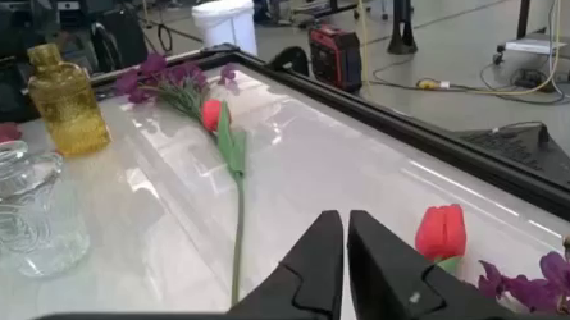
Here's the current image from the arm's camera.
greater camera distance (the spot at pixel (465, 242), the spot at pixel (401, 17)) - the spot at pixel (401, 17)
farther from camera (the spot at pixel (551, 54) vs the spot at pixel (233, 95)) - the spot at pixel (551, 54)
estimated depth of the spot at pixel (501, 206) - 12.1 inches
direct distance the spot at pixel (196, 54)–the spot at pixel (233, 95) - 9.8 inches
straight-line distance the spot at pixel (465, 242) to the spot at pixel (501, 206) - 2.0 inches
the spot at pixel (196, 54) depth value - 32.1 inches
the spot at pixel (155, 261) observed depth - 12.3 inches
